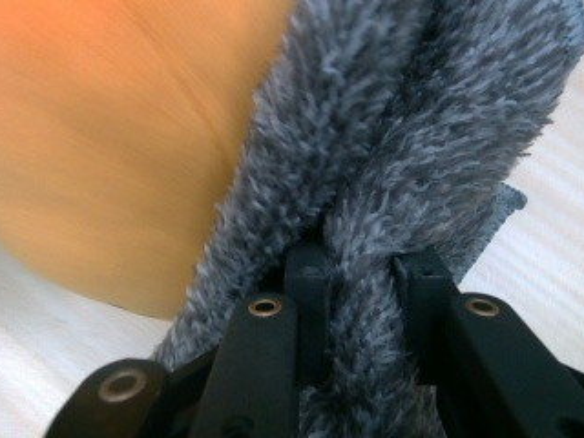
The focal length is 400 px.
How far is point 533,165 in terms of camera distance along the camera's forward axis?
19.0 centimetres

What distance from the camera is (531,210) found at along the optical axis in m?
0.182

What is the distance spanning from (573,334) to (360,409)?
0.142 m

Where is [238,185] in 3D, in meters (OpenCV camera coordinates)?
(-0.011, -0.007, 0.084)

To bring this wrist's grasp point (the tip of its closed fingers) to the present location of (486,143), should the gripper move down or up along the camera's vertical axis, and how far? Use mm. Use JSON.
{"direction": "up", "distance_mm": 23}

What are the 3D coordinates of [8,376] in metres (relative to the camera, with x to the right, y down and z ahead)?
(-0.105, 0.059, 0.152)

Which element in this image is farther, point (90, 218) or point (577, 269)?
point (577, 269)

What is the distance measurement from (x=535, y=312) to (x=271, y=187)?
0.150 meters

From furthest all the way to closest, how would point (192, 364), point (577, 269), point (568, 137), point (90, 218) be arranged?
point (568, 137), point (577, 269), point (90, 218), point (192, 364)

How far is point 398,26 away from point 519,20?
0.021m

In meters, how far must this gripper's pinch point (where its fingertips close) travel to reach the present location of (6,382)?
0.138

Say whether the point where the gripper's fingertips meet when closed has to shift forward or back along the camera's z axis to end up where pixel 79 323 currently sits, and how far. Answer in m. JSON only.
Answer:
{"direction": "forward", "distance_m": 0.047}

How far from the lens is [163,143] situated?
8.5 centimetres

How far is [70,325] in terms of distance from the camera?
0.159 metres

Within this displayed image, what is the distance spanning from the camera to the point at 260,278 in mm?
92

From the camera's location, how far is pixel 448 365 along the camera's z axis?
0.226ft

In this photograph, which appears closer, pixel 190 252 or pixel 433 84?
pixel 433 84

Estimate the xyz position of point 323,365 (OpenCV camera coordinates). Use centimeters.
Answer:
(0.7, 3.0, 8.0)

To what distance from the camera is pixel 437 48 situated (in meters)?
0.072

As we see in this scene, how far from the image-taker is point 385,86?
7.3cm

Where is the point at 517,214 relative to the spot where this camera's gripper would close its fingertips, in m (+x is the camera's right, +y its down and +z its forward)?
(0.091, -0.011, 0.070)

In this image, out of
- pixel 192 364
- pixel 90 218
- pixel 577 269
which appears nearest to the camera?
pixel 192 364

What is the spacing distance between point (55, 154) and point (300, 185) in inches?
2.03

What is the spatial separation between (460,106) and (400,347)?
48 millimetres

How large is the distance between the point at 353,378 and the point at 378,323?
0.48 inches

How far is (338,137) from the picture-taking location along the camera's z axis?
0.076 m

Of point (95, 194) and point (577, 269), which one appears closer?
point (95, 194)
